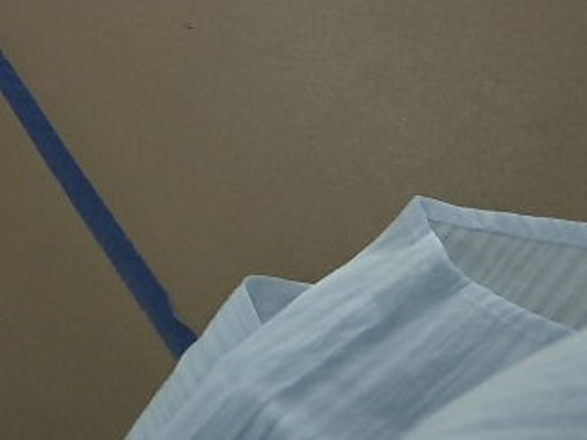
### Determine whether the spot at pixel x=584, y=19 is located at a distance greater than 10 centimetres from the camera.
Yep.

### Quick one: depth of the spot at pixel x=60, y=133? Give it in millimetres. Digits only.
328

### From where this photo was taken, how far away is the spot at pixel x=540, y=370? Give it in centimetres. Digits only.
22.1

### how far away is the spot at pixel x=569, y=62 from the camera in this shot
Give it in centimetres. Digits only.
28.1

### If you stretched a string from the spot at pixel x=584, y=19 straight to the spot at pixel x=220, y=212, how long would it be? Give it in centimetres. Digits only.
14.0

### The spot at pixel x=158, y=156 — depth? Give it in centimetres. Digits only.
30.9

